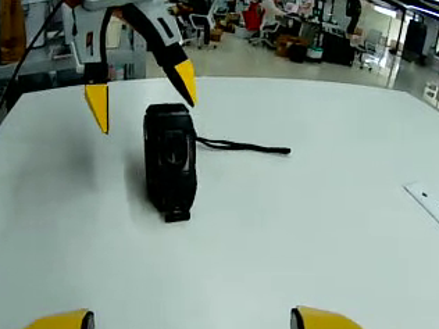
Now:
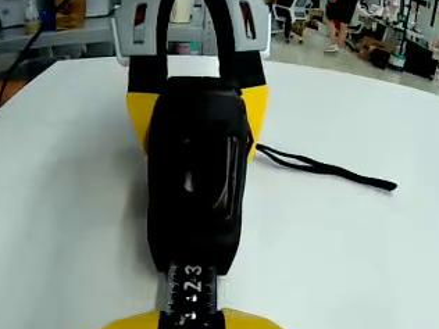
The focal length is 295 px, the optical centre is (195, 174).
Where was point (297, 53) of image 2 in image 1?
[217, 58]
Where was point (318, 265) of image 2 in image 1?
[243, 196]
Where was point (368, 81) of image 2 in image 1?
[279, 80]
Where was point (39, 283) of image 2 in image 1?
[84, 230]
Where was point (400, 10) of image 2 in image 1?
[315, 4]
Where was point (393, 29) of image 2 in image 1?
[309, 24]
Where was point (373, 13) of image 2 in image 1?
[288, 11]
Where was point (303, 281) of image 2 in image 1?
[236, 203]
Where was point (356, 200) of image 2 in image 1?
[263, 161]
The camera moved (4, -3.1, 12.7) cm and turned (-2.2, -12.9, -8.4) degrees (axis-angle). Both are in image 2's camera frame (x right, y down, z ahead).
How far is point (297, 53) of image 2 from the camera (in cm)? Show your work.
Same point in image 1: (217, 58)
Lens distortion: too large to triangulate
Depth ≈ 332.9 cm
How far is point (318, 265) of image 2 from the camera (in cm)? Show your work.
Same point in image 1: (243, 196)
Lens distortion: too large to triangulate
Depth ≈ 16.0 cm
